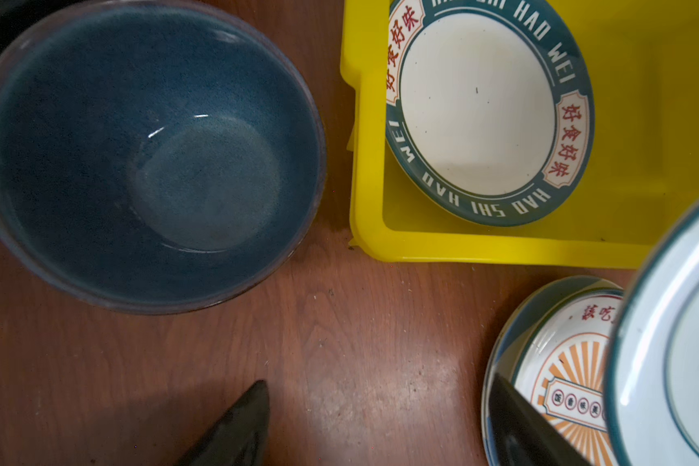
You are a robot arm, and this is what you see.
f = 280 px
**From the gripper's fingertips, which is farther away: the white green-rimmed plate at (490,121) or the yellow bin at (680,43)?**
The yellow bin.

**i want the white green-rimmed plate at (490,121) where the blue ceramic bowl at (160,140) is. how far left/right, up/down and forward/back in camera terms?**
23.2 centimeters to the left, then 3.3 centimeters down, then 5.7 centimeters back.

